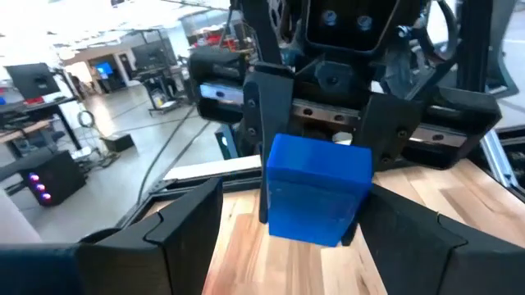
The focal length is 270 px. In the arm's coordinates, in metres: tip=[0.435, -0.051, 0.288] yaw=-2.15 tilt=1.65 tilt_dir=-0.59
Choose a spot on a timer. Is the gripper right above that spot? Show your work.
Timer: pixel (319, 188)
Spot straight below the gripper: (293, 224)
Error right in the image: about 0.010 m
Error up in the image: about -0.017 m (as if seen from straight overhead; perspective puts the point's pixel above the landing spot)
Image right, in the arm's axes = (cos(yaw), sin(yaw)) = (cos(-2.15), sin(-2.15)) = (-0.547, -0.837)
Image up, in the arm's axes = (-sin(yaw), cos(yaw)) = (0.837, -0.547)
Move = error right * image right + error up * image up = 0.010 * (-0.547, -0.837) + (-0.017) * (0.837, -0.547) = (-0.020, 0.001) m
New position = tip + move = (0.435, -0.051) + (-0.020, 0.001) = (0.415, -0.050) m
Distance to move = sqrt((-0.020)^2 + 0.001^2) = 0.02002 m
Lined up (within 0.02 m)? 0.02002 >= 0.02, so no
